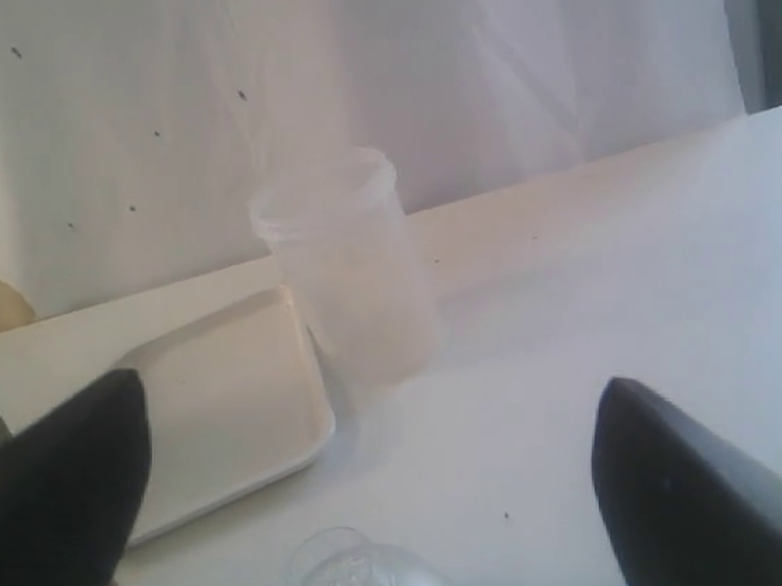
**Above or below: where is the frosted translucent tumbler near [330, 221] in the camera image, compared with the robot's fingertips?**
The frosted translucent tumbler near [330, 221] appears above the robot's fingertips in the camera image.

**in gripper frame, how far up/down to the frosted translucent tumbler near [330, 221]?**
Go 0.05 m down.

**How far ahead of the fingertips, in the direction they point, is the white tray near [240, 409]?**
Around 0.34 m to go.

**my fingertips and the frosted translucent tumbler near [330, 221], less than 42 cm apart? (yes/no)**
Yes

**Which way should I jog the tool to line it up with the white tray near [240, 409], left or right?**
Left, I think.

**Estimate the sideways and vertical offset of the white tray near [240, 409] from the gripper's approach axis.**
Go 0.09 m left and 0.21 m down.

